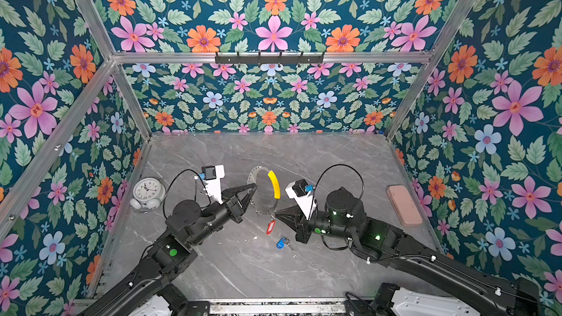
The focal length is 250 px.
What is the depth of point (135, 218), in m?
0.958
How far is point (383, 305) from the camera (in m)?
0.646
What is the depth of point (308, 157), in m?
1.143
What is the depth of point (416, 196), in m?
1.076
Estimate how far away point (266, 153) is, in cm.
115.8
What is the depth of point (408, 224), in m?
0.922
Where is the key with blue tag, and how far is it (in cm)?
(280, 243), 89.5 cm
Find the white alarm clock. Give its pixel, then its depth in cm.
(148, 193), 97.3 cm
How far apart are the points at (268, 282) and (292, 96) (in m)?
0.743
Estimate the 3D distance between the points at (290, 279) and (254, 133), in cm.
68.1
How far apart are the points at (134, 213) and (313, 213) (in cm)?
69.2
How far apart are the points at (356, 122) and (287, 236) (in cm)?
66.7
